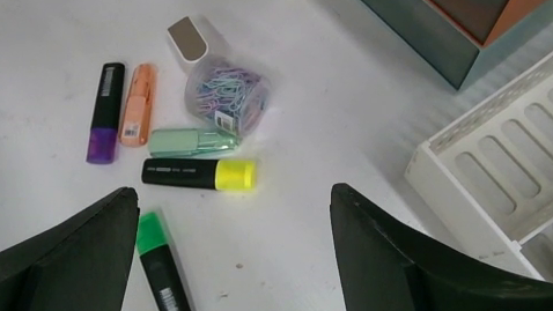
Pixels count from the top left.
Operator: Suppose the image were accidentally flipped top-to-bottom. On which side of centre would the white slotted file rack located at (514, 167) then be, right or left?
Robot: right
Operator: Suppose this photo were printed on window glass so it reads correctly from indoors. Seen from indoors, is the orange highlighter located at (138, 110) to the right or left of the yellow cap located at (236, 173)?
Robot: left
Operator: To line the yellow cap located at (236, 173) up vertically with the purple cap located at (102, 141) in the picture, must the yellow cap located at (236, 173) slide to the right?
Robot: no
